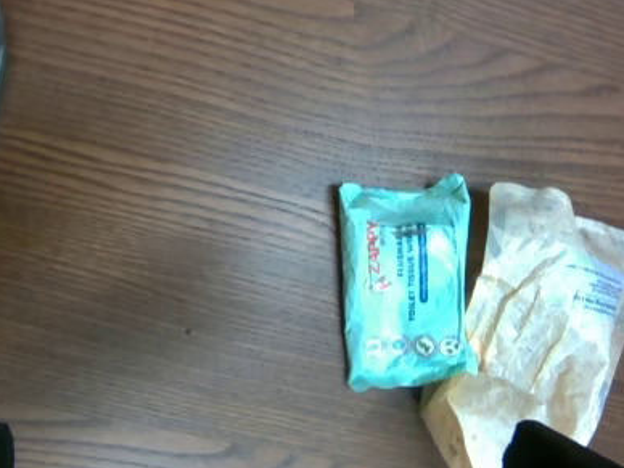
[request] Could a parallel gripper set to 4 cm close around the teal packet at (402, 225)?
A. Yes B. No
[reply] B.
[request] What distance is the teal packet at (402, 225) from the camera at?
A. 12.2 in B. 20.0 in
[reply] A.
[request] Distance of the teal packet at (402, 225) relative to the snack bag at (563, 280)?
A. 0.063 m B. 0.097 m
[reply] B.
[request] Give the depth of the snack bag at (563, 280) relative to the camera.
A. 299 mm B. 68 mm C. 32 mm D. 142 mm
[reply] A.
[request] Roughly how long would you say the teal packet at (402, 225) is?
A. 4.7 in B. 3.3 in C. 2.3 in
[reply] A.
